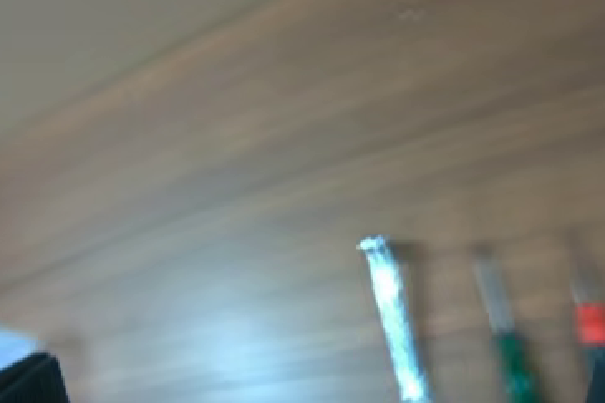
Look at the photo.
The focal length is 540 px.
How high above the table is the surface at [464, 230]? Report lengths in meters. 0.000m
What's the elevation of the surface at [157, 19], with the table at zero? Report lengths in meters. 0.046m
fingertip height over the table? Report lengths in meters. 0.268m
